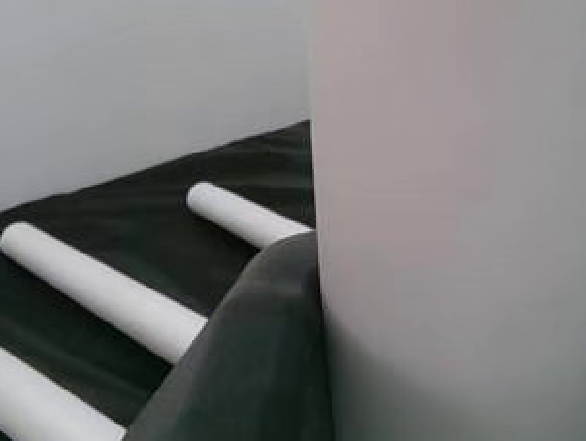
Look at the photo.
Input: Could you check which is nearer to the camera, the white table leg at (x=511, y=123) or pixel (x=51, y=377)?
Output: When the white table leg at (x=511, y=123) and pixel (x=51, y=377) are compared by distance to the camera, the closer is the white table leg at (x=511, y=123).
Input: depth of pixel (x=344, y=107)
Output: The estimated depth of pixel (x=344, y=107) from the camera is 6.5 cm.
Input: Which has the larger depth value, pixel (x=501, y=401) or pixel (x=193, y=195)?
Output: Between pixel (x=501, y=401) and pixel (x=193, y=195), the more distant from the lens is pixel (x=193, y=195).
Input: Depth-wise, pixel (x=10, y=208) or pixel (x=105, y=389): which comes first?
Output: Checking pixel (x=10, y=208) against pixel (x=105, y=389), the one with less depth is pixel (x=105, y=389).
Input: How far do you reckon pixel (x=51, y=377) is from the white table leg at (x=511, y=123)?
Output: The actual distance between pixel (x=51, y=377) and the white table leg at (x=511, y=123) is close to 44.2 cm.
Input: Could you estimate how far pixel (x=472, y=8) is from the camera?
Output: Pixel (x=472, y=8) appears at a camera distance of 5.6 cm.
